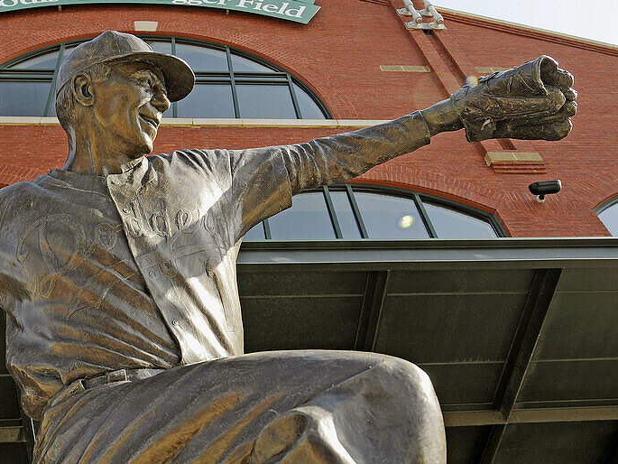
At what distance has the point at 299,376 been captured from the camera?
1761mm

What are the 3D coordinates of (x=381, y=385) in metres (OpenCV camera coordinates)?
(0.16, 0.34, 1.71)

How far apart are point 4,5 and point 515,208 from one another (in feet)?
28.8

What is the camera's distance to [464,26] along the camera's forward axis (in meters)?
13.4

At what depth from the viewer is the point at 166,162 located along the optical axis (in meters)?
2.72

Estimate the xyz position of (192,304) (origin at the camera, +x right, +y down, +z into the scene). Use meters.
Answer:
(-0.35, 0.22, 2.26)

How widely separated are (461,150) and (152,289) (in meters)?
8.63

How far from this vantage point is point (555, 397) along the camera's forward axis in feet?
21.0

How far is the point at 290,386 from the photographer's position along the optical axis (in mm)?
1744

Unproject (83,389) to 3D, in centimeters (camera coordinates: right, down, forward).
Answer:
(-62, 43, 202)

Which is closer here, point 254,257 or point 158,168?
point 158,168

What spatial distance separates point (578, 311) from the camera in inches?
237

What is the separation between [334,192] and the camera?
31.4ft

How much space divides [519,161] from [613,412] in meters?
4.34

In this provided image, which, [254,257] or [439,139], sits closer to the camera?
[254,257]

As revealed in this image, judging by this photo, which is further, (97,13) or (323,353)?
(97,13)

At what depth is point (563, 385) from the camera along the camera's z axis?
6324 millimetres

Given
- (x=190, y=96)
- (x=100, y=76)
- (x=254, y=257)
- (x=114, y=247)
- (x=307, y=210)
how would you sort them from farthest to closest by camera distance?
(x=190, y=96), (x=307, y=210), (x=254, y=257), (x=100, y=76), (x=114, y=247)

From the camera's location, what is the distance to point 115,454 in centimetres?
182

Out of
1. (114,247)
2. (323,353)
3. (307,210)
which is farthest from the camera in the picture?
(307,210)

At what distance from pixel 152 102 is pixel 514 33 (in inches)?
456

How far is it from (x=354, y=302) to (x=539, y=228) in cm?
421

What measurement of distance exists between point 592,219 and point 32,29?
8.84 metres
